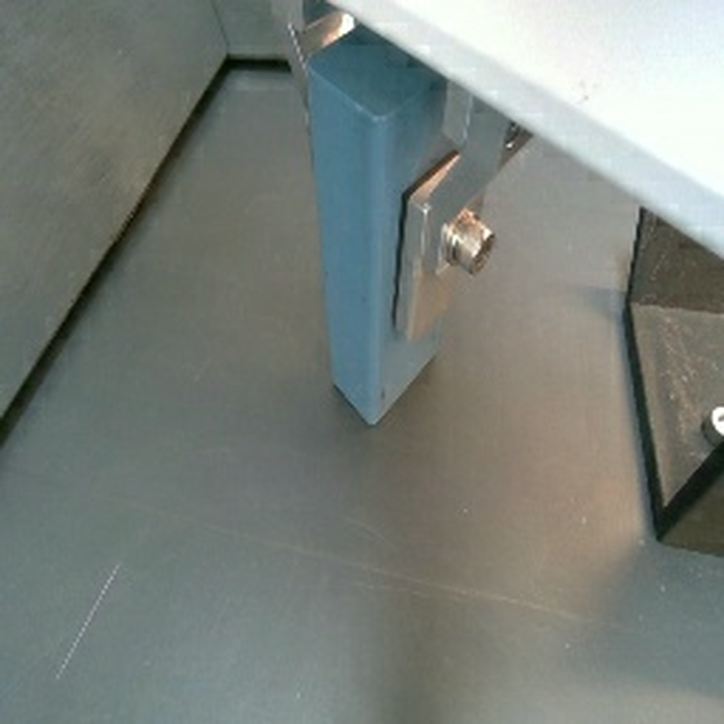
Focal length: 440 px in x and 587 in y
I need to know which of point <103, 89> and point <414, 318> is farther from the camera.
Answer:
point <103, 89>
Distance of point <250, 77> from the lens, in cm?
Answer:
31.6
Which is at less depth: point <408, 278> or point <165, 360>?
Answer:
point <408, 278>
